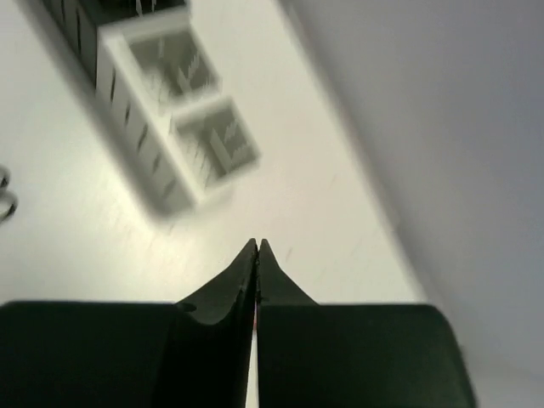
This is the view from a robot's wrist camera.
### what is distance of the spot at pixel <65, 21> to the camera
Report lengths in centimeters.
38

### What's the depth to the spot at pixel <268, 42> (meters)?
0.54

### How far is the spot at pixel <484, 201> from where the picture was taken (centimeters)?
52

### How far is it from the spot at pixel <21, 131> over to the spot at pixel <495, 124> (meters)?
0.60

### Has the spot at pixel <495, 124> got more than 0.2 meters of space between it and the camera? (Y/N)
Y.

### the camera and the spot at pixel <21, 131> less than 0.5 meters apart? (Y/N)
Y.

